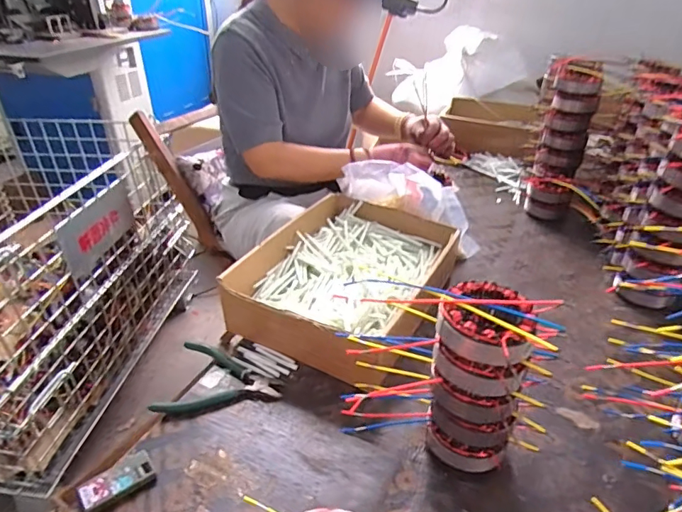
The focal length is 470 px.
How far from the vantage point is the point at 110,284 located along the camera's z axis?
42.65 inches

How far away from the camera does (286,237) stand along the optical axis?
0.735 meters

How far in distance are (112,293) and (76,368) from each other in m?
0.180

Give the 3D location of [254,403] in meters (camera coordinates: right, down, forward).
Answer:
(-0.102, 0.175, 0.560)

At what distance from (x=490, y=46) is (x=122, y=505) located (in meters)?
1.518

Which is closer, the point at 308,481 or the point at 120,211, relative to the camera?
the point at 308,481

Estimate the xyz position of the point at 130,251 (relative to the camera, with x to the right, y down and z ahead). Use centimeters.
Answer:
(-51.8, -1.1, 116.0)

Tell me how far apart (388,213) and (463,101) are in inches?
28.75

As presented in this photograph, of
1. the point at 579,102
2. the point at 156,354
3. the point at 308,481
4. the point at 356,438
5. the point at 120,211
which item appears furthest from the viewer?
the point at 156,354

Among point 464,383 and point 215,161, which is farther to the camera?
point 215,161

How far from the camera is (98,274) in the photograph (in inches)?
40.88

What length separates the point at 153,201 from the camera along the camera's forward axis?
1243 millimetres

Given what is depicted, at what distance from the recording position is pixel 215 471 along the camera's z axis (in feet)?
1.605

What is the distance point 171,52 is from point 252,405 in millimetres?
1639

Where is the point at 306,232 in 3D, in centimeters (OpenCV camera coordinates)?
(-5.6, -3.9, 77.4)

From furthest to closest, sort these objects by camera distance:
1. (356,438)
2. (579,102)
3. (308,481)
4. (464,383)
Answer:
(579,102) > (356,438) > (308,481) > (464,383)

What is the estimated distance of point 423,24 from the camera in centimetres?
184.4

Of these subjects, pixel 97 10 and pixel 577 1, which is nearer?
pixel 97 10

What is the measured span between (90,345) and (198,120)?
0.619m

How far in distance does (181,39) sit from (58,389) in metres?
1.336

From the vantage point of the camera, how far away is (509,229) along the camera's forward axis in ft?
3.039

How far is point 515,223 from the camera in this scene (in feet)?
3.108

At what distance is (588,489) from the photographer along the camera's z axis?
480mm
